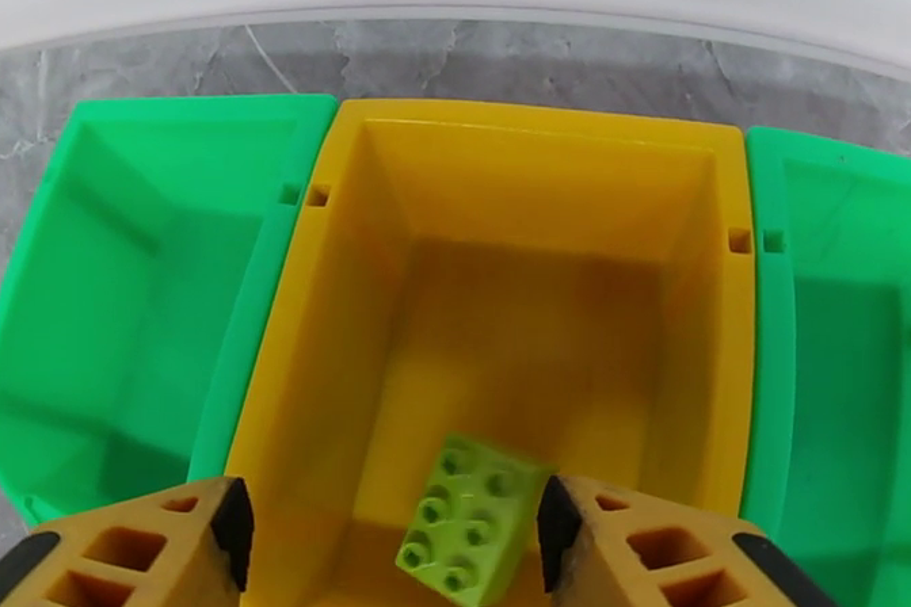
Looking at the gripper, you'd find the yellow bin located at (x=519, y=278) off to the right in this shot.
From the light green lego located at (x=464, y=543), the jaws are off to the left as seen in the photo.
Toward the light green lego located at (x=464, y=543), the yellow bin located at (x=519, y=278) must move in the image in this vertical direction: down.
